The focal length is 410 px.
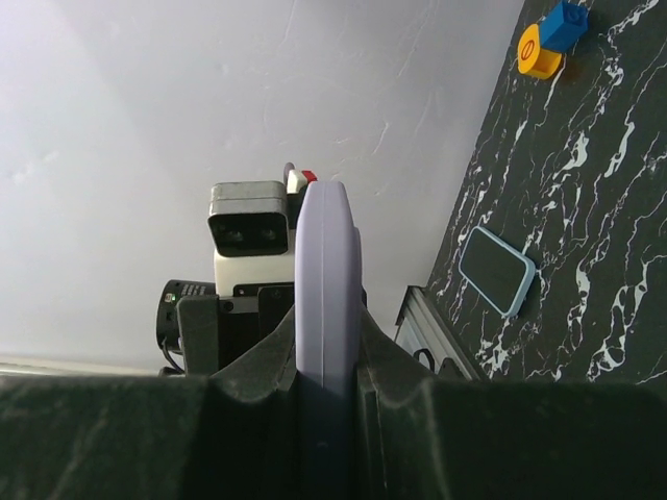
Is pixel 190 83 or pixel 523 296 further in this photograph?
pixel 190 83

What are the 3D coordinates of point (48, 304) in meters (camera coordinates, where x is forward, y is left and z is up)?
(0.762, 0.539, -0.095)

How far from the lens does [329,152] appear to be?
2.277 feet

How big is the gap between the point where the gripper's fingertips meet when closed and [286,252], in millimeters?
99

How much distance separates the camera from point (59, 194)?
0.681 metres

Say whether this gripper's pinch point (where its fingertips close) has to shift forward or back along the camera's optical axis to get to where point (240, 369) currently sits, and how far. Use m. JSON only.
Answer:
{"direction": "back", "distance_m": 0.066}

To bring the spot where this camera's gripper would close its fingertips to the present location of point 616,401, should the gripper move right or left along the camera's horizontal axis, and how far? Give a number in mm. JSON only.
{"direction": "right", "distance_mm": 24}

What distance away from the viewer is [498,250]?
536 millimetres

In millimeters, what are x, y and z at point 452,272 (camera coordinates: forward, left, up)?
(667, -194, -30)

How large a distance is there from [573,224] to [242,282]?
360 millimetres

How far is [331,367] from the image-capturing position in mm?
82

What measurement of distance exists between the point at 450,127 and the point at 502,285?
1.028 ft

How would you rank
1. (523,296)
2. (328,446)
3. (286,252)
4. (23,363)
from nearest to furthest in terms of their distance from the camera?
(328,446) < (286,252) < (523,296) < (23,363)

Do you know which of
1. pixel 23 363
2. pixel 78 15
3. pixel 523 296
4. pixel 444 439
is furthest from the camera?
pixel 23 363

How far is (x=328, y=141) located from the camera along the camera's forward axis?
686 millimetres

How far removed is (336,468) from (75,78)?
2.391 feet

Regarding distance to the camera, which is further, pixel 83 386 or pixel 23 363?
pixel 23 363

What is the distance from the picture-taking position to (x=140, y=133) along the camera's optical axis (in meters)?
0.654

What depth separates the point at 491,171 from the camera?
0.602m

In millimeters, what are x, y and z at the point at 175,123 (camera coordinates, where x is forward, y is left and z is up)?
(652, 254, 210)

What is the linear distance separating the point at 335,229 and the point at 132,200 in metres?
0.706

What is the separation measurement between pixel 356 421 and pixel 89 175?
2.425 feet

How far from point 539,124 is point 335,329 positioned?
0.528 m

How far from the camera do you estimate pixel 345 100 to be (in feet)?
2.172

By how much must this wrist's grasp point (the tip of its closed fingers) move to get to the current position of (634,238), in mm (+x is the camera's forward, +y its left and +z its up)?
(205, -265, 34)

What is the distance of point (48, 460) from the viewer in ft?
0.098

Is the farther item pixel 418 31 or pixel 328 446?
pixel 418 31
